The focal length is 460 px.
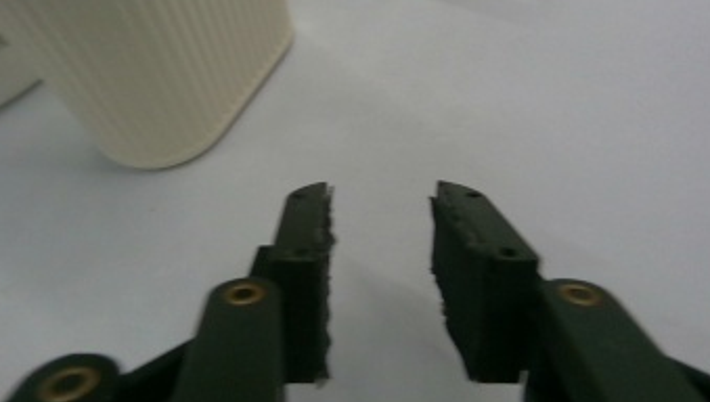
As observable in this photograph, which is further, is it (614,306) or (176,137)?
(176,137)

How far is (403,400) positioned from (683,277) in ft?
0.288

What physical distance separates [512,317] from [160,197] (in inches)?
4.92

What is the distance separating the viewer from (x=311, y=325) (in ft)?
0.247

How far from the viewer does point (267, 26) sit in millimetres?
169

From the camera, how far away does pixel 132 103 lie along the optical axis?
0.135 meters

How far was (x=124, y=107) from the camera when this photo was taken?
13.6cm

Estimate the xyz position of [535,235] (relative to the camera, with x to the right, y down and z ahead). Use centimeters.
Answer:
(5.5, 1.1, 14.1)

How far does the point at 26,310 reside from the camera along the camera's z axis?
0.448ft

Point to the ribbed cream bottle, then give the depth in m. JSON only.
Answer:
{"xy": [160, 47], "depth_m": 0.127}

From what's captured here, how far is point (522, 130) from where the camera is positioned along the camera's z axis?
16.2cm

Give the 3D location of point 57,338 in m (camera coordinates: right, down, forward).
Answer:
(-0.088, 0.040, 0.132)

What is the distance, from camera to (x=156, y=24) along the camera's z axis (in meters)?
0.123

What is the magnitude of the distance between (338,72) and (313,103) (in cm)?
1.9

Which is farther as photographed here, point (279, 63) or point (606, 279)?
point (279, 63)

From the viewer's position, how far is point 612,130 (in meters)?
0.160

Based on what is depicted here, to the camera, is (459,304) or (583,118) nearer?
(459,304)

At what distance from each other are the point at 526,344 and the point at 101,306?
122mm
